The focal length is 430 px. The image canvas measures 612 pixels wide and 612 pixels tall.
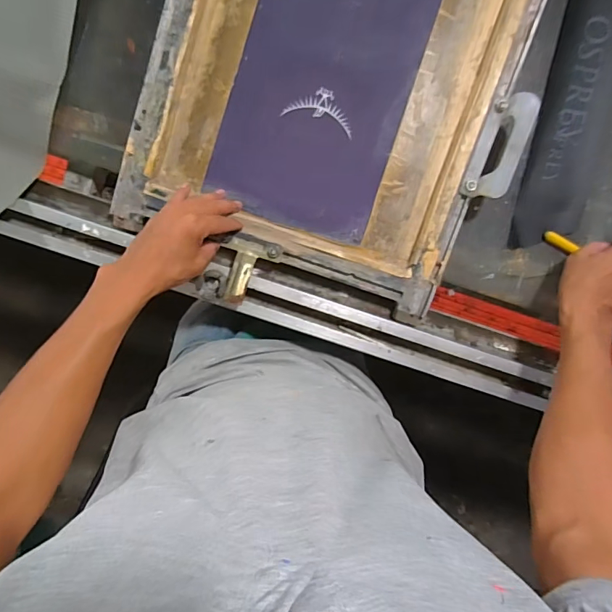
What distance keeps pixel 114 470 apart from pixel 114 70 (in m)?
0.474

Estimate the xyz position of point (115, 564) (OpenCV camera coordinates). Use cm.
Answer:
(-9.6, 12.9, 21.2)

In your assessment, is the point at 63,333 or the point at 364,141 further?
the point at 364,141

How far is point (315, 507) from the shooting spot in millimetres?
268

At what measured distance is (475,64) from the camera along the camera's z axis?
1.758ft

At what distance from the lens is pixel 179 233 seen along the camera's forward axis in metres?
0.454

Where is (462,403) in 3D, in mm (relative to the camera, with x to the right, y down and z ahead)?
(582, 365, 1631)

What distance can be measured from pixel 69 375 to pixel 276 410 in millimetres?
187

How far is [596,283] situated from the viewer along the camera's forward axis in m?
0.491

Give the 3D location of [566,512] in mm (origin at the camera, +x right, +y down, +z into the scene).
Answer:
(222, 176, 375)

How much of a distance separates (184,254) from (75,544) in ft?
0.961

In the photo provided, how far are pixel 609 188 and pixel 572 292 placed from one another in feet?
0.543

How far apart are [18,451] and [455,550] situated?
0.331 meters

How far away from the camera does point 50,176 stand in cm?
62.1

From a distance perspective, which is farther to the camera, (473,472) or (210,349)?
(473,472)

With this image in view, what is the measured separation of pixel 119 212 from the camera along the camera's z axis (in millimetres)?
539

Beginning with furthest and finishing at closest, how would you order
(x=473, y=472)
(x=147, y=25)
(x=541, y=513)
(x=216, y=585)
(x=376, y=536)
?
(x=473, y=472) → (x=147, y=25) → (x=541, y=513) → (x=376, y=536) → (x=216, y=585)

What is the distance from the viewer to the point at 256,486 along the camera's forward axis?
0.285 meters

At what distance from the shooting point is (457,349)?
56.2 centimetres

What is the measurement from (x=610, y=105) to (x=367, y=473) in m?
0.528

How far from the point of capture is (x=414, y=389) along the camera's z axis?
173.5cm

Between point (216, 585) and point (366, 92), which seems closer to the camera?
point (216, 585)

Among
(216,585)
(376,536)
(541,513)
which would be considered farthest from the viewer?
(541,513)
